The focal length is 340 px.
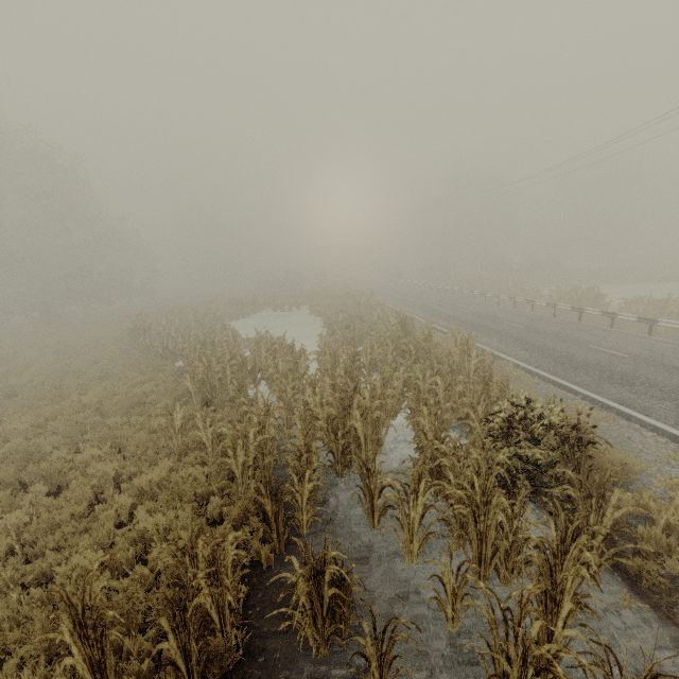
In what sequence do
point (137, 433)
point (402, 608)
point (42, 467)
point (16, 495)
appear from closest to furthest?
1. point (402, 608)
2. point (16, 495)
3. point (42, 467)
4. point (137, 433)

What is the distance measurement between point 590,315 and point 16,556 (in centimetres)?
2568

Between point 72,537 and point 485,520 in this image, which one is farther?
point 72,537

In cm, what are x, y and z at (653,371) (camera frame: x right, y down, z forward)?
(1014, 105, 1098)

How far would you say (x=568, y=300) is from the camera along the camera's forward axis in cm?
2386

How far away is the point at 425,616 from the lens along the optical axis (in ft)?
15.3

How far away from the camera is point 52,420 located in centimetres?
1160

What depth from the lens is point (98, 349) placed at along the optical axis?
2033 centimetres

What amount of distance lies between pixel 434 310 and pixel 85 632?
82.1 feet

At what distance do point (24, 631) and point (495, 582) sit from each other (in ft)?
20.7

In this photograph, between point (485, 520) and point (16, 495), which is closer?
point (485, 520)

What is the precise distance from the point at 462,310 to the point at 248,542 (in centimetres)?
2243

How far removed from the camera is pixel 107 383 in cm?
1432

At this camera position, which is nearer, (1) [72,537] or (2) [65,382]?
(1) [72,537]

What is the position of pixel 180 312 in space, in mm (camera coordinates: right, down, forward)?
(-14351, -2448, 30719)

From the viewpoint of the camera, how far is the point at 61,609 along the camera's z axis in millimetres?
4797

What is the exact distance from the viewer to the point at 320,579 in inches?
157

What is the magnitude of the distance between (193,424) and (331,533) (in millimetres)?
5836

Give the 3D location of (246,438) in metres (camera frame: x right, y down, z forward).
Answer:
(-1.87, 2.00, 6.84)

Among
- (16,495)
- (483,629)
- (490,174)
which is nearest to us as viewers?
(483,629)

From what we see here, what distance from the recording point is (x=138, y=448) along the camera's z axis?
8.63 meters
